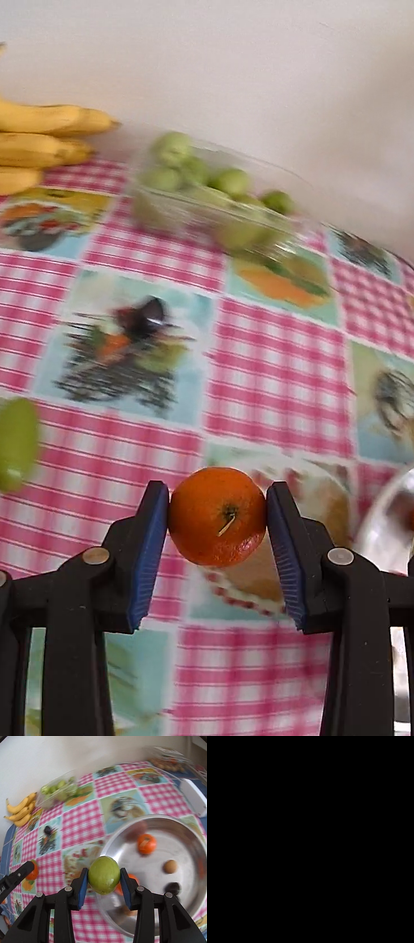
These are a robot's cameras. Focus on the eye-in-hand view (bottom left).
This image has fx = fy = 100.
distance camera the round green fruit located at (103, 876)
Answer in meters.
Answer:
Close to 0.091 meters.
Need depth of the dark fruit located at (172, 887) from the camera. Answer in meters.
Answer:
Roughly 0.123 meters from the viewpoint.
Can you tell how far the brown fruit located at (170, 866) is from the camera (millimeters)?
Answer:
It's roughly 139 millimeters from the lens.
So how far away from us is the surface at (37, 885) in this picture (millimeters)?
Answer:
The depth is 231 millimeters.
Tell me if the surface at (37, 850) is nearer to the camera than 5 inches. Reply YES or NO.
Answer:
NO
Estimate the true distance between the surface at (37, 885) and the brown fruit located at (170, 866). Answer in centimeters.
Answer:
Roughly 35.1 centimeters in a straight line.
